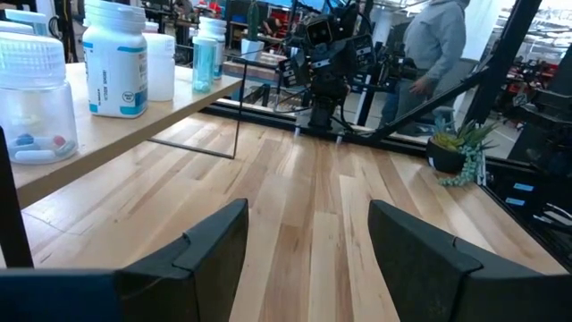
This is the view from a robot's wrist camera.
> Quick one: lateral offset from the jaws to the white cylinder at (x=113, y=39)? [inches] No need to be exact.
5 left
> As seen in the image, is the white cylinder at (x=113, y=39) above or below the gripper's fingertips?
above
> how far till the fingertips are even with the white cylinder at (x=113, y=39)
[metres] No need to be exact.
0.12
